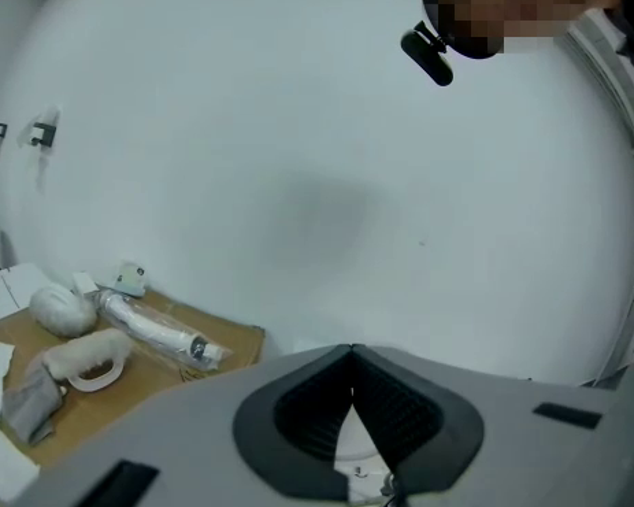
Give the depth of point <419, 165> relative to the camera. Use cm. About 52.7 centimeters
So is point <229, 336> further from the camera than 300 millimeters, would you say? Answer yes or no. Yes
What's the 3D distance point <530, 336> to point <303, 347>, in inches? About 41.2 inches
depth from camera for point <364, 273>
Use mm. About 583 millimeters
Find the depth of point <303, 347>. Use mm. About 501 millimeters
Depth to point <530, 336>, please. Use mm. About 636 millimeters
